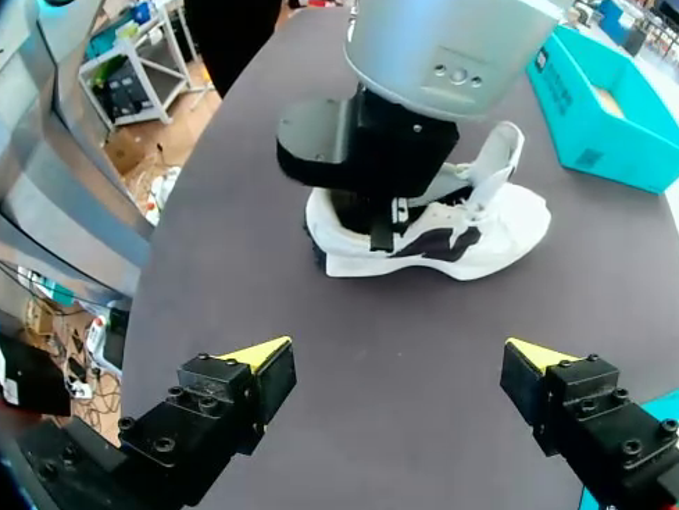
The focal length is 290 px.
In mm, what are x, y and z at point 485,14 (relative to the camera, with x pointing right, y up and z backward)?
(49, 91, -72)

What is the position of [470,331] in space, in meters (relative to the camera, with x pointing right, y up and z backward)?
(0.144, -0.089, -0.299)

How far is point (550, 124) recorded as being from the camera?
0.394 meters

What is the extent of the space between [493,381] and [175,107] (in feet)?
7.737

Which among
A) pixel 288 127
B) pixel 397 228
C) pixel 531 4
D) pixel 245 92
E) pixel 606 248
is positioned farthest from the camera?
pixel 245 92

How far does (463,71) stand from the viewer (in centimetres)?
9.9

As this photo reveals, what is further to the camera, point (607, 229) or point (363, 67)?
point (607, 229)

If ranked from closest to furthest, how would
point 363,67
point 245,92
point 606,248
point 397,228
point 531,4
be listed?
point 531,4 → point 363,67 → point 397,228 → point 606,248 → point 245,92

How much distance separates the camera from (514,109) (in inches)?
16.86

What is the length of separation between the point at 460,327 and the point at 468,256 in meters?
0.082

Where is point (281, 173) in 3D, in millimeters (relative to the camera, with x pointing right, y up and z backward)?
(-88, 116, -409)

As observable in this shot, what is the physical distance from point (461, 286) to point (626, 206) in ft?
1.253

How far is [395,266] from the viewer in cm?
32.5

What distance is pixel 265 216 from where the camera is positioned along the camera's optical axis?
38.4 centimetres

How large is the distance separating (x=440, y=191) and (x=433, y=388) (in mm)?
209

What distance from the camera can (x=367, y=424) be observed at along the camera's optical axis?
0.275 m

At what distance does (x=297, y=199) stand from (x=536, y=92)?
0.532m

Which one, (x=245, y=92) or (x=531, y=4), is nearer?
(x=531, y=4)

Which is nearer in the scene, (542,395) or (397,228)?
(542,395)

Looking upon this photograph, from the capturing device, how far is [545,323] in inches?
11.30

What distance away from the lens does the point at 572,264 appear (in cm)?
30.7

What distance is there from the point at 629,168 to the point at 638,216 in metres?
0.092

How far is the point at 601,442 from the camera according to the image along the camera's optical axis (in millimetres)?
34
